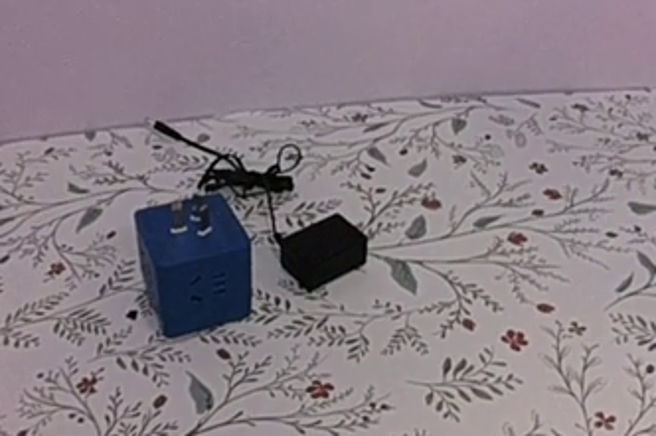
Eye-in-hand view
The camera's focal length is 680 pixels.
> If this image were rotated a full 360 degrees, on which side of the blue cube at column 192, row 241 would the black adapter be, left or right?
Right.
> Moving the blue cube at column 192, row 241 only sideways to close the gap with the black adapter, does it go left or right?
Right.
